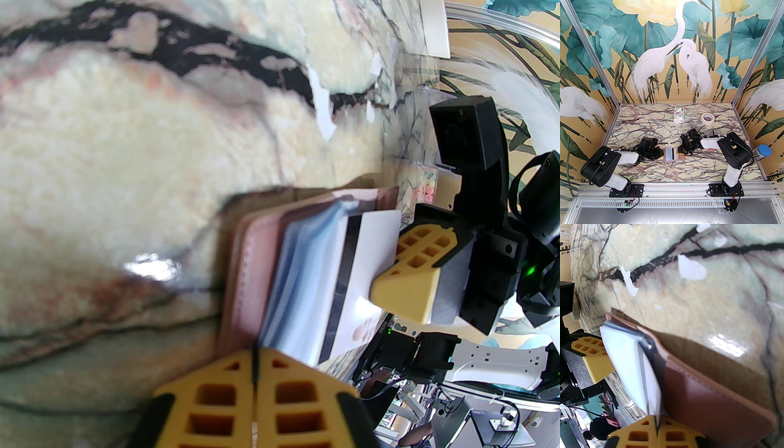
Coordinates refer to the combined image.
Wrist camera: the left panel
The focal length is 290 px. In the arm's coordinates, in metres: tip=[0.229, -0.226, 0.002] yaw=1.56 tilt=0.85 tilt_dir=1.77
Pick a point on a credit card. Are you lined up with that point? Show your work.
Credit card: pixel (376, 245)
Where the gripper would land if lowered vertically: (238, 350)
Error right in the image ≈ 0.080 m
Error up in the image ≈ 0.018 m
Image right, in the arm's axes = (cos(yaw), sin(yaw)) = (cos(1.56), sin(1.56)) = (0.011, 1.000)
Image up, in the arm's axes = (-sin(yaw), cos(yaw)) = (-1.000, 0.011)
Move = error right * image right + error up * image up = 0.080 * (0.011, 1.000) + 0.018 * (-1.000, 0.011) = (-0.017, 0.080) m
Goal = tip + move = (0.229, -0.226) + (-0.017, 0.080) = (0.212, -0.146) m
Distance to move = sqrt((-0.017)^2 + 0.080^2) = 0.082 m
Lined up (within 0.02 m)? 0.082 >= 0.02, so no
